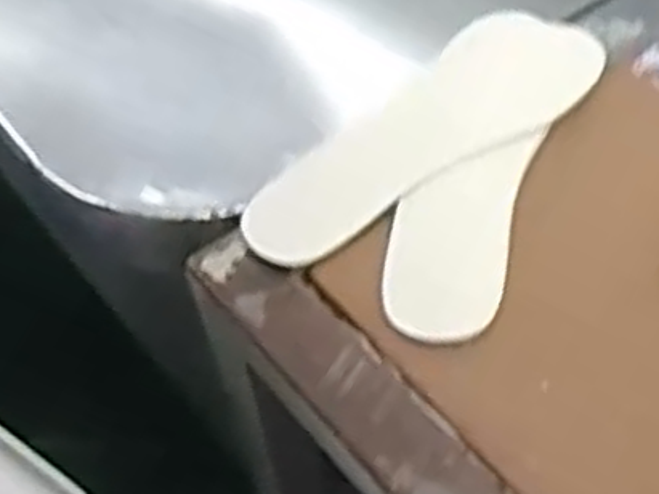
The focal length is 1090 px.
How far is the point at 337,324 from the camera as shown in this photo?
0.546 metres

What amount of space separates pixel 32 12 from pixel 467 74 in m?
0.269

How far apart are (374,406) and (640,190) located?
0.191 m

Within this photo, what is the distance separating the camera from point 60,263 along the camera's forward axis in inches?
54.60

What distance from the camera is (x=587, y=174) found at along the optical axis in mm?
580

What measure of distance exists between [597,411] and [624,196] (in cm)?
13.1

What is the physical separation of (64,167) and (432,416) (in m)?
0.255

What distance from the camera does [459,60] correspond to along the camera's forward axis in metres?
0.628

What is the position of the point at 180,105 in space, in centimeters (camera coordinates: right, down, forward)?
(-8.4, -8.1, 64.6)

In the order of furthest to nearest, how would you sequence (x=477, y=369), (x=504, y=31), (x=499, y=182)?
(x=504, y=31), (x=499, y=182), (x=477, y=369)

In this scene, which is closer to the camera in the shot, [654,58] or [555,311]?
[555,311]

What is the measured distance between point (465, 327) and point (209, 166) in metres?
0.185

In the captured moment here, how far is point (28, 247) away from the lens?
1355mm

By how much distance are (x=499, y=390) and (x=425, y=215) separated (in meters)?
0.108

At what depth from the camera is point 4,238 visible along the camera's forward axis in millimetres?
1334

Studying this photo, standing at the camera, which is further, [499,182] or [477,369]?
[499,182]

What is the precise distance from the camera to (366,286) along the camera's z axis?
0.553m

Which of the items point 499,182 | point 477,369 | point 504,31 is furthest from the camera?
point 504,31

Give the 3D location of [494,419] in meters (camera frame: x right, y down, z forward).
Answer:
(0.078, 0.081, 0.502)

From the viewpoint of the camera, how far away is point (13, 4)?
69.6 cm

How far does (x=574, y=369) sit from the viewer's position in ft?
1.685

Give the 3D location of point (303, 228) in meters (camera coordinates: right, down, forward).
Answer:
(-0.012, -0.009, 0.576)

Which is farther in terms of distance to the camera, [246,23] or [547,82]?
[246,23]
